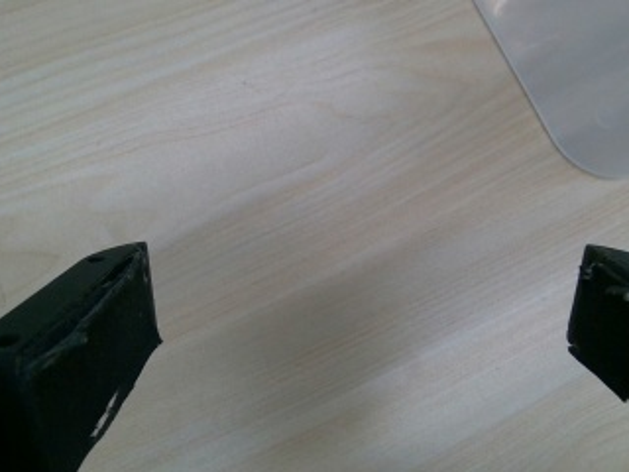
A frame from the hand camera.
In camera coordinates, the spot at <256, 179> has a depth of 18 centimetres.
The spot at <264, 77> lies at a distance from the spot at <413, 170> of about 8 centimetres.
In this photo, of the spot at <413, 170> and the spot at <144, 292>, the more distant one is the spot at <413, 170>.
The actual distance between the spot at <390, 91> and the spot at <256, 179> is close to 7 centimetres.
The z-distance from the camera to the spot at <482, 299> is 17 centimetres.
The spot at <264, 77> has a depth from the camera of 18 centimetres.
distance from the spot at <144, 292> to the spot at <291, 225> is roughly 9 centimetres
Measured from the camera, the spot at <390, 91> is 19 centimetres away.
